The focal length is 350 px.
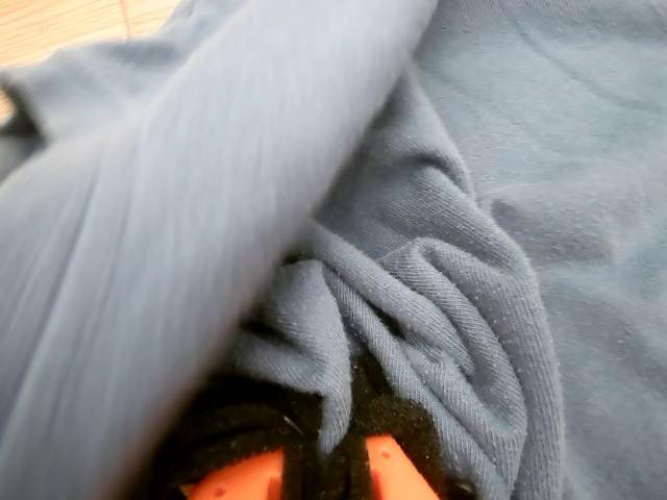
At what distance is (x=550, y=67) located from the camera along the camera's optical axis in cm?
13.2

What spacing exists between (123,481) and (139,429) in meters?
0.010

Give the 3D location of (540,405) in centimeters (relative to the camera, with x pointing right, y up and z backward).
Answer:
(5.7, -3.8, -8.5)

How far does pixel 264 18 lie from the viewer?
0.365 feet

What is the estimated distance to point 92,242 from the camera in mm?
83

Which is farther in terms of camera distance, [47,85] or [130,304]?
[47,85]

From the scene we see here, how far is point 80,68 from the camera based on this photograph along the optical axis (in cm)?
12.4

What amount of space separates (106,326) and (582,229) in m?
0.132

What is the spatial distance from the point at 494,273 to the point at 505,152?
0.169ft

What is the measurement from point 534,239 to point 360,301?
59 millimetres

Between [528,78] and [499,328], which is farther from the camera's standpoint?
[528,78]

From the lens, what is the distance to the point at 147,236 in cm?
8.1

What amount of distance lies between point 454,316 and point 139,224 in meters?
0.080

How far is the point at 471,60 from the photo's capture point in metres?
0.133

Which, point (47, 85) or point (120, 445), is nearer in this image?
point (120, 445)

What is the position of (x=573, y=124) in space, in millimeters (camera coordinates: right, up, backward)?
(94, 43, -122)

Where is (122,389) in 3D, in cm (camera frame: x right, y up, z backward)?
(-3.7, -2.9, -7.3)

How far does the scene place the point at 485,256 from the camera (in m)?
0.095

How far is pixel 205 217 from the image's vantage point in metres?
0.084

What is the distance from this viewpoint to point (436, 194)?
102 mm

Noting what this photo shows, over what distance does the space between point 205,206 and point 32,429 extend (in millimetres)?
57
